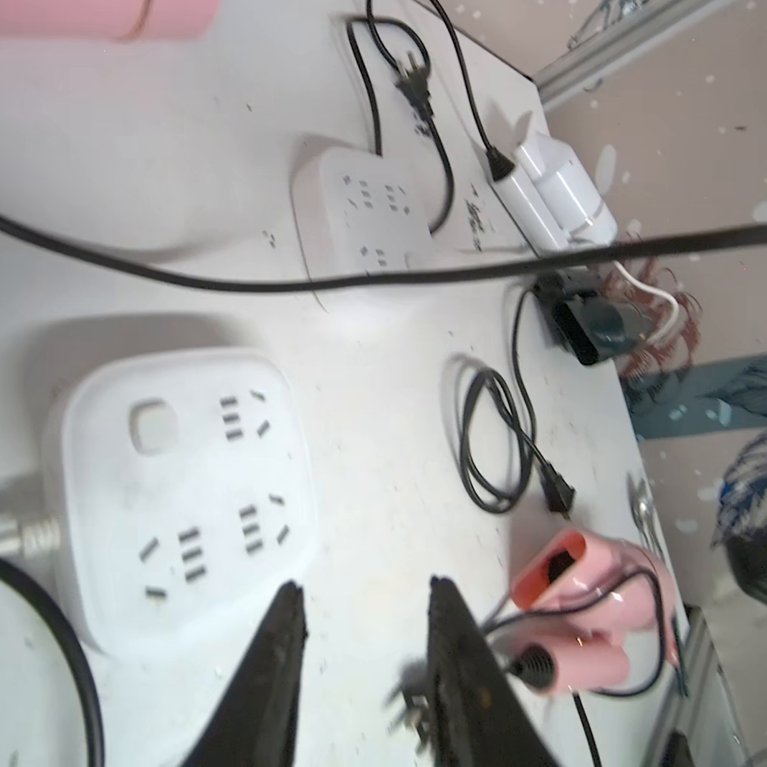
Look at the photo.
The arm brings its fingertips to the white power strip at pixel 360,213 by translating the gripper zero centimetres left, one centimetre up and twenty-three centimetres forward.
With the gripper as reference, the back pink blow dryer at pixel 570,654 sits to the right.
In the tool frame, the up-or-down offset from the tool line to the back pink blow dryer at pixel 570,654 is twenty-six centimetres down.
